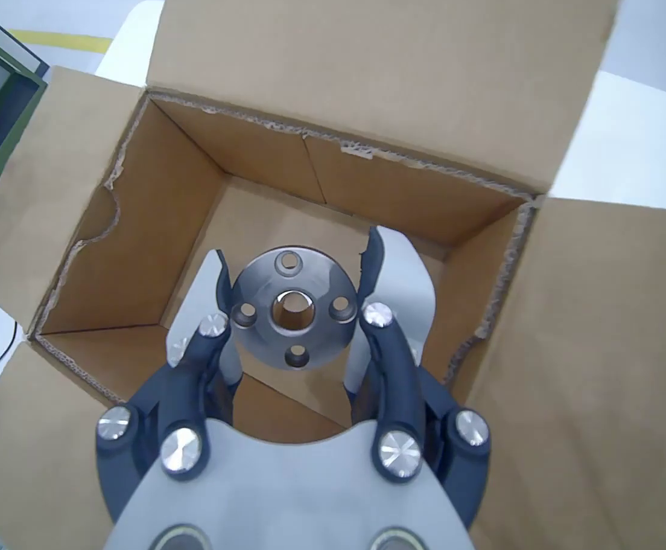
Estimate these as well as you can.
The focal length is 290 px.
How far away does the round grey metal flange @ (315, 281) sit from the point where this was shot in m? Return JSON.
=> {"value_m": 0.113}
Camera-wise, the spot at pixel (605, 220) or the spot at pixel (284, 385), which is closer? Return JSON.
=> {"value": "spot at pixel (605, 220)"}
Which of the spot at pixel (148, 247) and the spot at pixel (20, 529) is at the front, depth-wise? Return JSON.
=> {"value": "spot at pixel (20, 529)"}
